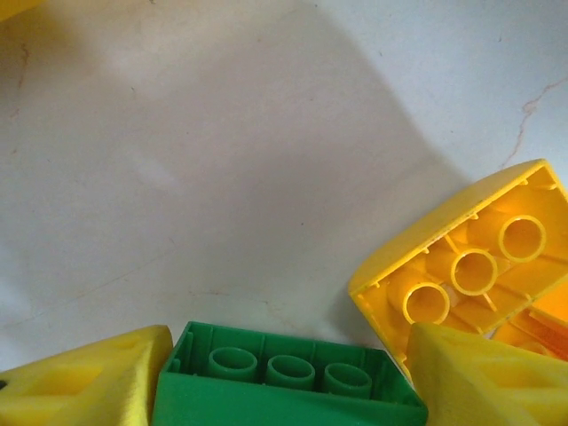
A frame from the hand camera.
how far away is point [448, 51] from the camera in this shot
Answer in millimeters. Depth: 112 millimeters.
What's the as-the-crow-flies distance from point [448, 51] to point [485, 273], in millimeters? Somewhere around 71 millimeters.
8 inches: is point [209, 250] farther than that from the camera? nope
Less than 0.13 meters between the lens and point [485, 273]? yep
